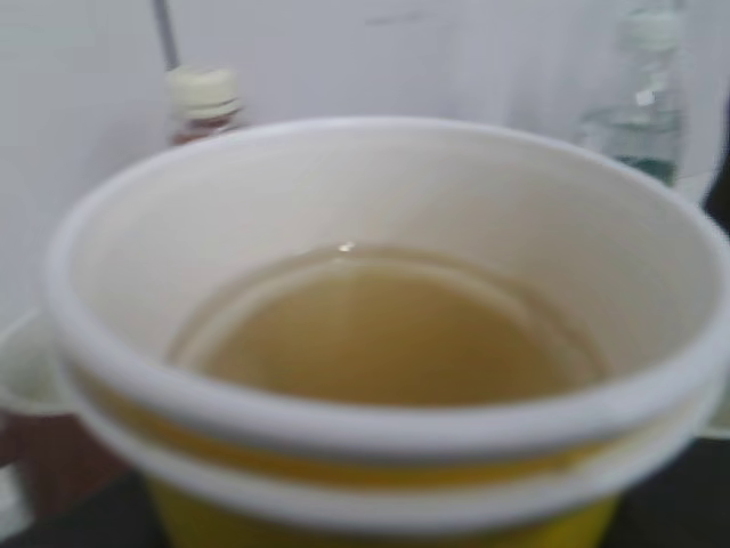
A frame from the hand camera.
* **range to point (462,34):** 42.4 centimeters
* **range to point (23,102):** 30.1 centimeters
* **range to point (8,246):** 32.7 centimeters
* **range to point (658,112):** 33.9 centimeters
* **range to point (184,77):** 27.1 centimeters
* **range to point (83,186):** 33.2 centimeters
